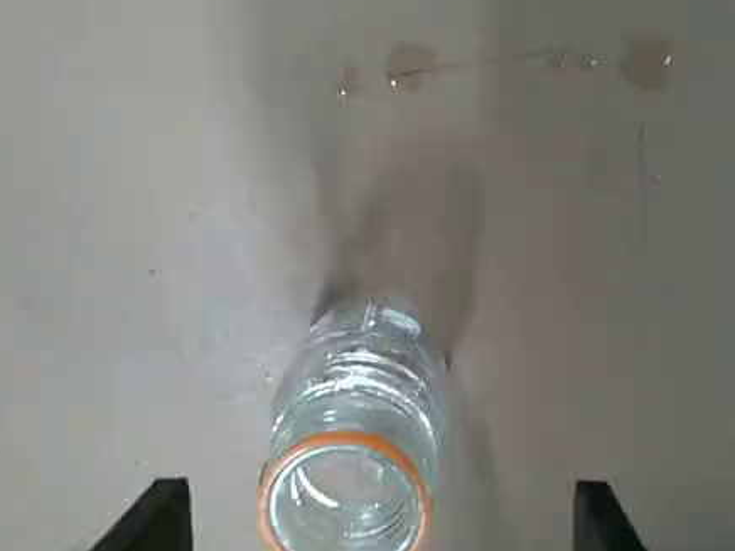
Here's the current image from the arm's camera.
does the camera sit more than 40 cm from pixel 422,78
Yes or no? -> No
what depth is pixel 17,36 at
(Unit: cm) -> 23.8 cm
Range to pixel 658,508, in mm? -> 263 mm
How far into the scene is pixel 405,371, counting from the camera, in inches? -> 8.4 in
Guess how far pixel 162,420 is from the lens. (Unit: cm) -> 26.9 cm
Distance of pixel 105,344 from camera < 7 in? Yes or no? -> No
